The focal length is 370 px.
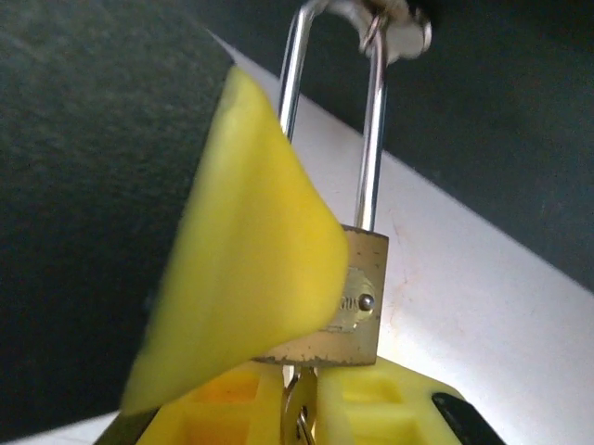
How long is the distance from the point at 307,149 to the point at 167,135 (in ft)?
0.354

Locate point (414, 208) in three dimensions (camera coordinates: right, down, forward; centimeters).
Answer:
(4.2, -0.5, 12.9)

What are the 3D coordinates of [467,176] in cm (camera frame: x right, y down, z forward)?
(5.5, -1.5, 11.5)

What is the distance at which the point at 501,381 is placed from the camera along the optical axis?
0.367ft

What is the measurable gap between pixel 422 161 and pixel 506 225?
35 mm

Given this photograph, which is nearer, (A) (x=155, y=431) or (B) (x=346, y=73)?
(A) (x=155, y=431)

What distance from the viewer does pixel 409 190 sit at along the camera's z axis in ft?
0.430

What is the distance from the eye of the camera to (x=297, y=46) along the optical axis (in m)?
0.080

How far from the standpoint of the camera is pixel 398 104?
0.109 m

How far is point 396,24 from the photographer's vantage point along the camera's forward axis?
8.4cm

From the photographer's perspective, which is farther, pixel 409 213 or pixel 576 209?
pixel 409 213

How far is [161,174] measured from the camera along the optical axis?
1.29 inches

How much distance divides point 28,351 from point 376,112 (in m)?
0.076

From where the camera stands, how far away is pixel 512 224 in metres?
0.118

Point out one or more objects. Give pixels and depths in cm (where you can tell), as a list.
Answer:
- padlock (360, 306): 6.8 cm
- key (295, 415)

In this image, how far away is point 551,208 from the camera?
0.332ft

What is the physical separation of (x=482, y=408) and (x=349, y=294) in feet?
0.254

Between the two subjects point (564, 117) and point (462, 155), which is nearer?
point (564, 117)
